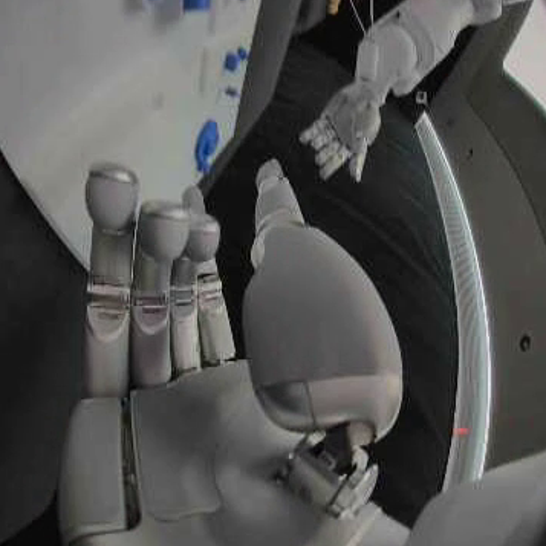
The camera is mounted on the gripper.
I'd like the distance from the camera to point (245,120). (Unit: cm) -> Somewhere near 51.1 cm.
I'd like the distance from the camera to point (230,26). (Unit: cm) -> Somewhere near 18.7 cm.
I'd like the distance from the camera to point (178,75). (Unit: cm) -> Somewhere near 15.6 cm.
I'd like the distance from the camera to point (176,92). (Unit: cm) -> Somewhere near 16.8 cm.
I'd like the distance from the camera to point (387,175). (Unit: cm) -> Somewhere near 143.3 cm.
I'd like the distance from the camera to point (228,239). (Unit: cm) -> Somewhere near 79.4 cm.
